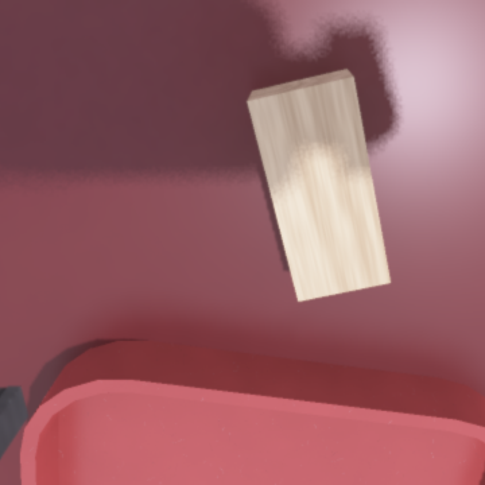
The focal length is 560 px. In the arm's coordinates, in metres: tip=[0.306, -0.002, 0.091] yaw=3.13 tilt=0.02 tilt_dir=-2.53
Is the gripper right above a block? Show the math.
Block: pixel (321, 183)
Where the gripper would land: (326, 180)
Offset right in the image ≈ -0.002 m
Offset up in the image ≈ -0.001 m
Image right, in the arm's axes = (cos(yaw), sin(yaw)) = (cos(3.13), sin(3.13)) = (-1.000, 0.012)
Image up, in the arm's axes = (-sin(yaw), cos(yaw)) = (-0.012, -1.000)
Move = offset right · image right + offset up · image up = -0.002 · (-1.000, 0.012) + (-0.001) · (-0.012, -1.000) = (0.002, 0.001) m
Target = tip + move = (0.306, -0.002) + (0.002, 0.001) = (0.308, -0.001) m
Length of the move = √(0.002² + 0.001²) = 0.002 m
Lined up (within 0.02 m)? 0.002 < 0.02, so yes
